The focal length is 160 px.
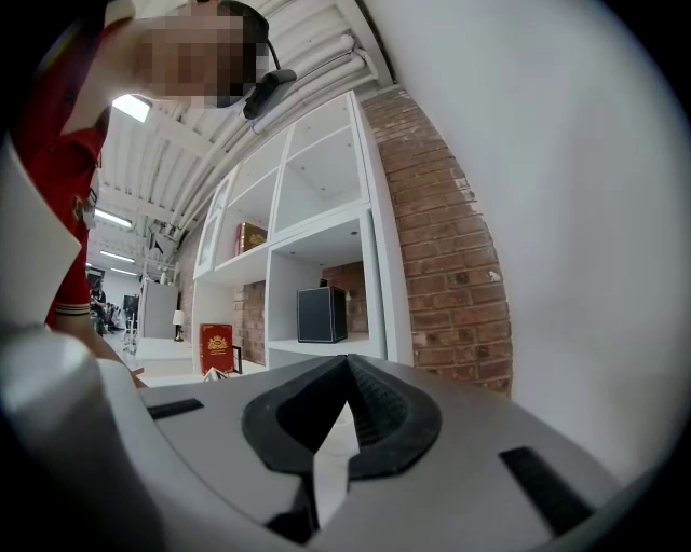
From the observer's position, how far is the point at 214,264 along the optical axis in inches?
23.68

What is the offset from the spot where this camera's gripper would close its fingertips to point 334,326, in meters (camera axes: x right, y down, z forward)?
(-0.018, 0.057, 0.216)

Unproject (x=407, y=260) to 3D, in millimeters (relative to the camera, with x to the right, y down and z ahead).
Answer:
(214, -42, 552)

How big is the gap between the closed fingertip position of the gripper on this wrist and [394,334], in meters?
0.153

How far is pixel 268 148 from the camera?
27.06 inches

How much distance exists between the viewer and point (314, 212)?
611mm

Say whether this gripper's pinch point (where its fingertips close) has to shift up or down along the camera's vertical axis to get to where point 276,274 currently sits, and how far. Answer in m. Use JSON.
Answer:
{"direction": "up", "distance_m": 0.048}

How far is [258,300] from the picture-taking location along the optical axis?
88.9cm

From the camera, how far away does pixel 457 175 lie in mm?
522

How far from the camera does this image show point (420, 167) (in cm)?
59.9

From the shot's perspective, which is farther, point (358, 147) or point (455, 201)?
point (455, 201)

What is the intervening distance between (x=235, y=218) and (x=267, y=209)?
174mm

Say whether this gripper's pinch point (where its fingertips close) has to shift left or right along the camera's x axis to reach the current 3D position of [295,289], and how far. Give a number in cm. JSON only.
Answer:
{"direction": "left", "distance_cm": 14.4}

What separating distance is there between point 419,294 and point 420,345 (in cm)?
16.6

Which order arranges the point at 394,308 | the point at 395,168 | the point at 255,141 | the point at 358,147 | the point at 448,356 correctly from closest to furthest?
the point at 394,308
the point at 358,147
the point at 448,356
the point at 395,168
the point at 255,141

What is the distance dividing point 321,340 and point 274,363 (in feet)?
0.503

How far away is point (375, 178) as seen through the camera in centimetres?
32.7

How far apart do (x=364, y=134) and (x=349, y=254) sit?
344mm

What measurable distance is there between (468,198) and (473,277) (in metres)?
0.295

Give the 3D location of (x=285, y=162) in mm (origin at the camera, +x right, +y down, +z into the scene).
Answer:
(-217, -393, 497)

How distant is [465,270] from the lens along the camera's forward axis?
1.504ft

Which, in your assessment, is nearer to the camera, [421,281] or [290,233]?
[290,233]

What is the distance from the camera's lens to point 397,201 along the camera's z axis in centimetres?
61.6

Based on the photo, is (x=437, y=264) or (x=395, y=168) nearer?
(x=437, y=264)

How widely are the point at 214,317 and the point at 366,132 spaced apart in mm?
1148

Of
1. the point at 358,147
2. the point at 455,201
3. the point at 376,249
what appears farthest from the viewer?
the point at 455,201

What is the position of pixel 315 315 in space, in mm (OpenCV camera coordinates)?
(-65, 92, 337)
